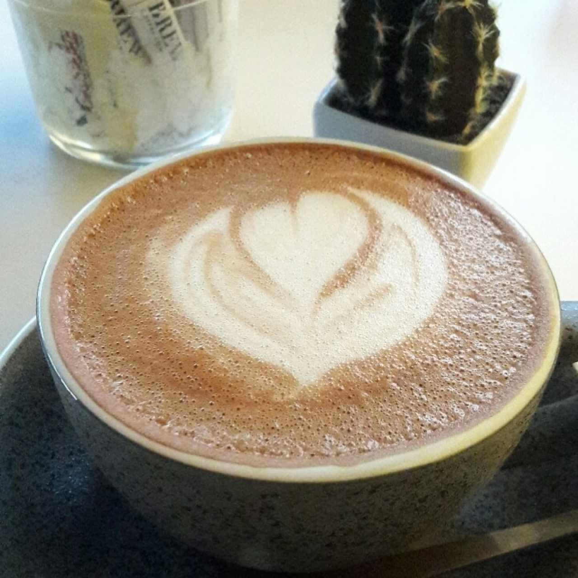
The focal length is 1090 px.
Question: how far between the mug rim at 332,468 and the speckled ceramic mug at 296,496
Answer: 8 mm

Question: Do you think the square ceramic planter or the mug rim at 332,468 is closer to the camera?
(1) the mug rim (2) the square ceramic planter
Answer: 1

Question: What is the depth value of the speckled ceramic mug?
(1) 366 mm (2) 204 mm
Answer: 2

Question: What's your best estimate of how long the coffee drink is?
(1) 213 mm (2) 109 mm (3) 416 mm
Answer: 2

